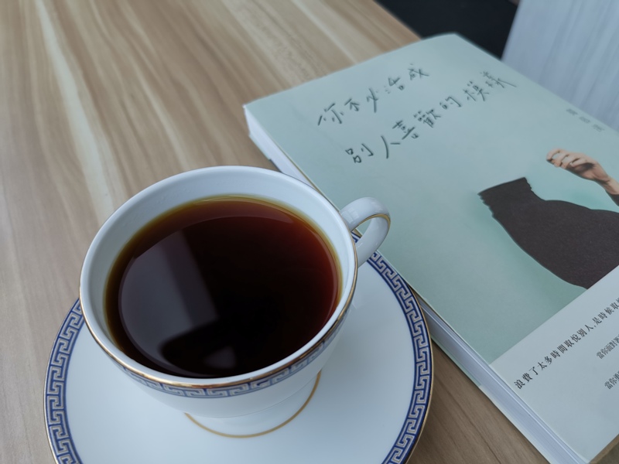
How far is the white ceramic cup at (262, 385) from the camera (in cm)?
15.5
